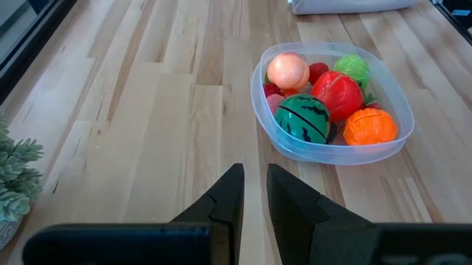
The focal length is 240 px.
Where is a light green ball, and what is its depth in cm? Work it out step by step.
Position in the image: (351, 65)
Endpoints: (341, 58), (369, 79)
Apparent span = sqrt((369 - 341)^2 + (79 - 58)^2) = 35 px
Physical span ≈ 4.4 cm
Depth = focal length * physical span / apparent span = 240 * 4.4 / 35 = 30.2 cm
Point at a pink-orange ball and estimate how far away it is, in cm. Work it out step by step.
Position in the image: (289, 69)
Endpoints: (275, 58), (303, 86)
Apparent span = sqrt((303 - 275)^2 + (86 - 58)^2) = 40 px
Physical span ≈ 4.9 cm
Depth = focal length * physical span / apparent span = 240 * 4.9 / 40 = 29.4 cm
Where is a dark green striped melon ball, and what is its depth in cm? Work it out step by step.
Position in the image: (302, 114)
Endpoints: (276, 113), (330, 122)
Apparent span = sqrt((330 - 276)^2 + (122 - 113)^2) = 55 px
Physical span ≈ 5.7 cm
Depth = focal length * physical span / apparent span = 240 * 5.7 / 55 = 24.9 cm
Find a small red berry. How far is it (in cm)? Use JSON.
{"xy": [318, 68], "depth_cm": 31.4}
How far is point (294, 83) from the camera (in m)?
0.290
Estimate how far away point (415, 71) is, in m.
0.375
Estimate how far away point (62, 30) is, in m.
0.384
